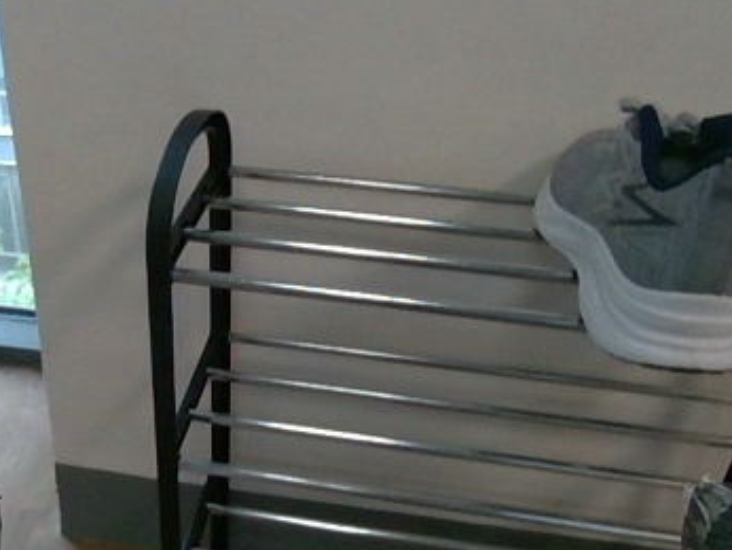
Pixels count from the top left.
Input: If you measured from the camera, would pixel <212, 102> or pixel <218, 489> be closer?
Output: pixel <212, 102>
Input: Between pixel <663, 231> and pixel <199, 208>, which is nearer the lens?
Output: pixel <663, 231>
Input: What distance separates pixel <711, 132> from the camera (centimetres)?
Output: 45.5
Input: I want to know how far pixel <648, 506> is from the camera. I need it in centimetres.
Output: 77.3
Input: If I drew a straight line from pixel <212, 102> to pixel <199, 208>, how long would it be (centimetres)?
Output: 10.1
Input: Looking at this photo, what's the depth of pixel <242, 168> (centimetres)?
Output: 61.6
